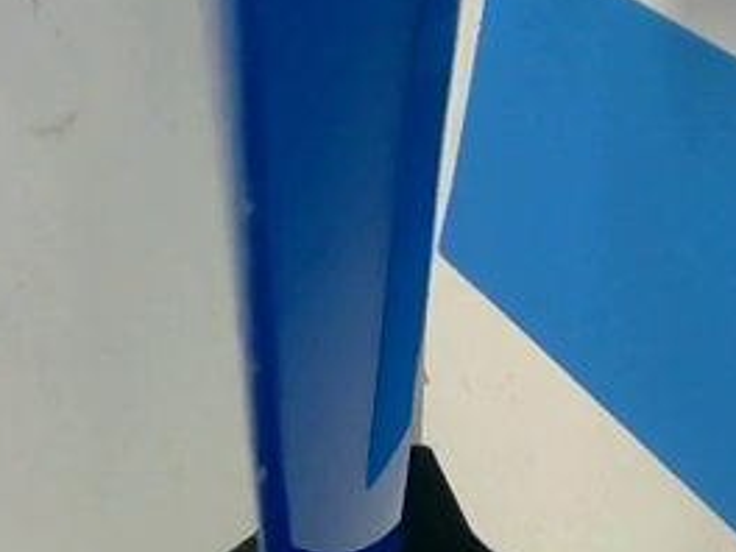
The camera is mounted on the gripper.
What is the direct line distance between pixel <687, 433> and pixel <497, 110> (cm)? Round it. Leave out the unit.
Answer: 20
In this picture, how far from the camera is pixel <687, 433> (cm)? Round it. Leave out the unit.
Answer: 52
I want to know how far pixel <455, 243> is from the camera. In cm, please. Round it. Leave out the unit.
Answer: 65
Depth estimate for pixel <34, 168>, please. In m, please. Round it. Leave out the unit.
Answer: 0.60
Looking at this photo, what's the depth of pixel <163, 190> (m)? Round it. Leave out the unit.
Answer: 0.65
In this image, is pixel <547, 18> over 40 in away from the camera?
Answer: Nope
